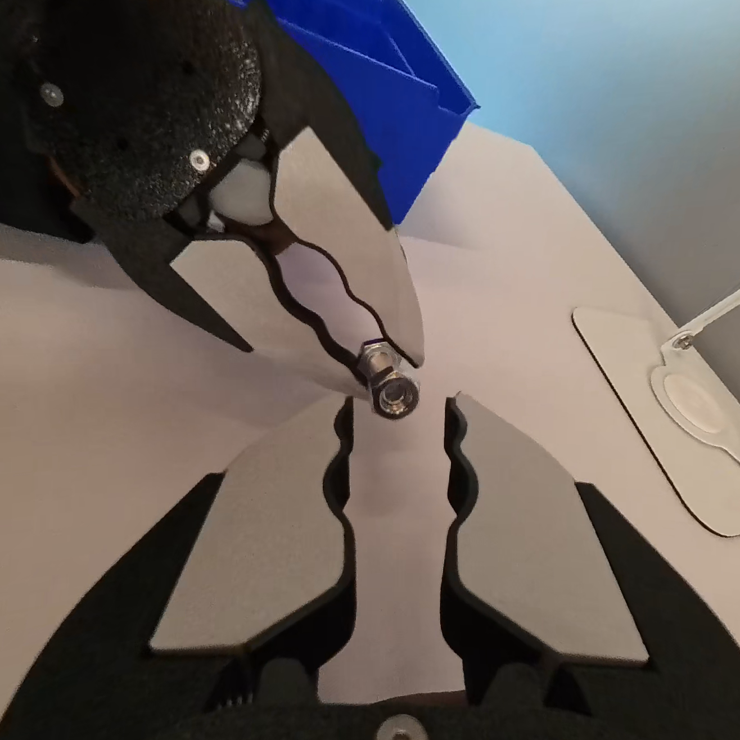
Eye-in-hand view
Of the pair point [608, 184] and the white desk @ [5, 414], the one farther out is point [608, 184].
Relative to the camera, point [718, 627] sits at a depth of 5.7cm.
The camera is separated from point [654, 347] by 42.4cm.
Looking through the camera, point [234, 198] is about 18.0cm away.
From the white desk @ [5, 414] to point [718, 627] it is 22.2cm.
